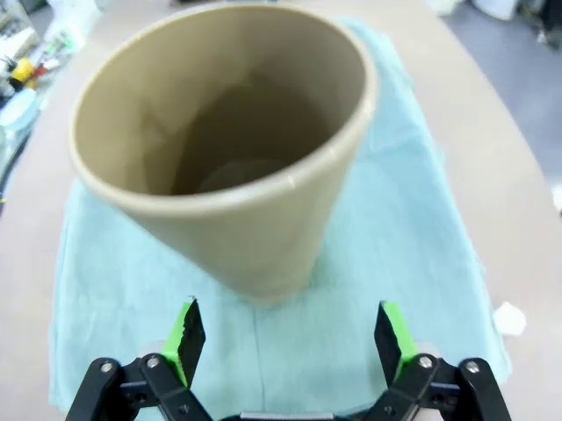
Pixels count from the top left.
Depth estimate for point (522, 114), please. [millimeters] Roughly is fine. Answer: Around 1446 millimetres.
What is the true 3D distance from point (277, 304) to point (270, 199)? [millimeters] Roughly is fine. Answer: Around 154 millimetres.
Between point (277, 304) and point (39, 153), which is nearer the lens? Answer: Point (277, 304).
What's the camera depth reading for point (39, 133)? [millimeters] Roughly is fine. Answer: Around 315 millimetres.
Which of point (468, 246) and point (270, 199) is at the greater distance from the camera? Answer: Point (468, 246).
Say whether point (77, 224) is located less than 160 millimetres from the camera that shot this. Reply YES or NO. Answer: NO.
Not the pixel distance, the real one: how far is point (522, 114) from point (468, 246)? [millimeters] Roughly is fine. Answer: Around 1889 millimetres.
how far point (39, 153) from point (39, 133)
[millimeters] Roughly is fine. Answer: Around 43 millimetres.
